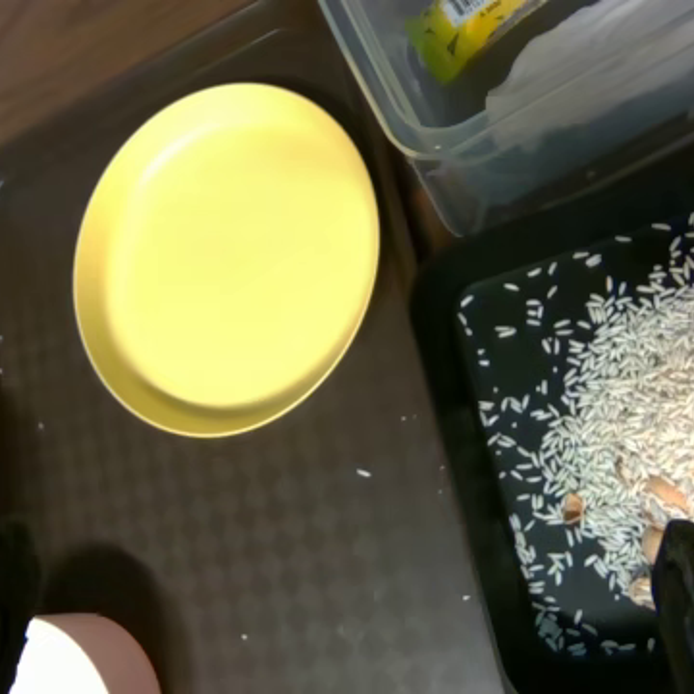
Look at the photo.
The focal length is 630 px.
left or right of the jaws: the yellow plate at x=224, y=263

Confirmed: left.

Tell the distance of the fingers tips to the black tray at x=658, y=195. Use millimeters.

Distance is 230 mm.

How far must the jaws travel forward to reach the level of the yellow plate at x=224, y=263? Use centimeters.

25.2 cm in the pointing direction.

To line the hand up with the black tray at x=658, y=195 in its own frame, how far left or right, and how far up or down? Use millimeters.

Shift 131 mm right and 20 mm up.

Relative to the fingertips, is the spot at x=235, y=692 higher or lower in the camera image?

The spot at x=235, y=692 is lower in the camera image.

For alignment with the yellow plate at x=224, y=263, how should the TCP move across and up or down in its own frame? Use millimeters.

Shift 62 mm left and 29 mm down.

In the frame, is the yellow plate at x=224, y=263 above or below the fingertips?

The yellow plate at x=224, y=263 appears above the fingertips in the frame.

